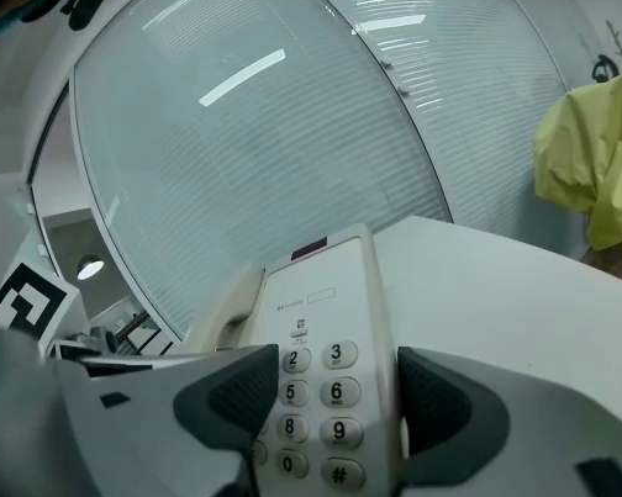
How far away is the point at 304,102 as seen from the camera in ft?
1.400

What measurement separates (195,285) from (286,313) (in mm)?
610

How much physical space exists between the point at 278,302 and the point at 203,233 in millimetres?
523

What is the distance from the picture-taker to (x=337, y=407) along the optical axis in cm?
6.5

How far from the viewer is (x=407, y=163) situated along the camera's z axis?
445mm

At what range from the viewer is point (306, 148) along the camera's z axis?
1.507 ft

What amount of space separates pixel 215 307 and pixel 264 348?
0.177ft

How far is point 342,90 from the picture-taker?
1.342 feet

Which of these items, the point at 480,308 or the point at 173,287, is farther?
the point at 173,287

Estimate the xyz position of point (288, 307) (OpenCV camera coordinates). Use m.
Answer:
(-0.015, 0.037, 0.114)

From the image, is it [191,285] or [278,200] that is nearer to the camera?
[278,200]

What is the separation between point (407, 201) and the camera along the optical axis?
473 mm

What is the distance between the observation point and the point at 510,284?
11.9 centimetres

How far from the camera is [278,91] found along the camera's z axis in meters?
0.421

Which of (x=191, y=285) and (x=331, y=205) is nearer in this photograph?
(x=331, y=205)

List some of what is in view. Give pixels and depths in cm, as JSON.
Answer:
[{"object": "telephone", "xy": [315, 316], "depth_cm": 10.1}]

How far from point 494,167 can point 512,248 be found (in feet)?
1.696

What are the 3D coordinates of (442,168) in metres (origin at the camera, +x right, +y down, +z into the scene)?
(0.364, -0.236, 0.429)
